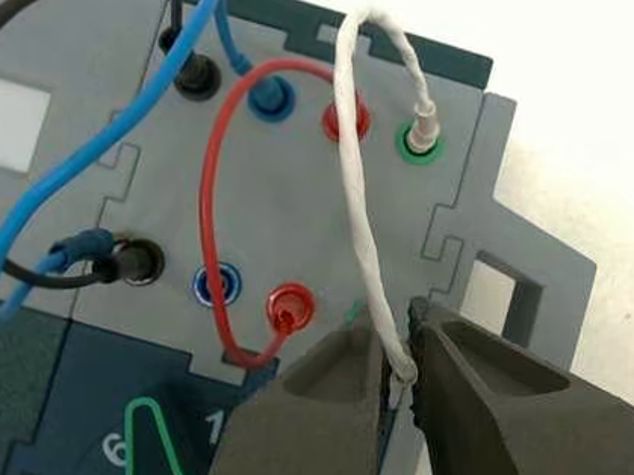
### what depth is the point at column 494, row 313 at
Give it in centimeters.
27.4

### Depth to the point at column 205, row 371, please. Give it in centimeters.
19.0

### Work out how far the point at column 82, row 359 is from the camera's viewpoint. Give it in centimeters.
19.2

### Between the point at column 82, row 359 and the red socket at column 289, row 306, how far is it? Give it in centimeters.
6.2

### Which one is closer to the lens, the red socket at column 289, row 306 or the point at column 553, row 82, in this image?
red socket at column 289, row 306

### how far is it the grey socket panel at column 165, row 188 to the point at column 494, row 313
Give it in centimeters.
15.4

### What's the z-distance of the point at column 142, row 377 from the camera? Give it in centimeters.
19.1

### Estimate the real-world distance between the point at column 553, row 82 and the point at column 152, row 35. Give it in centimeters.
17.7

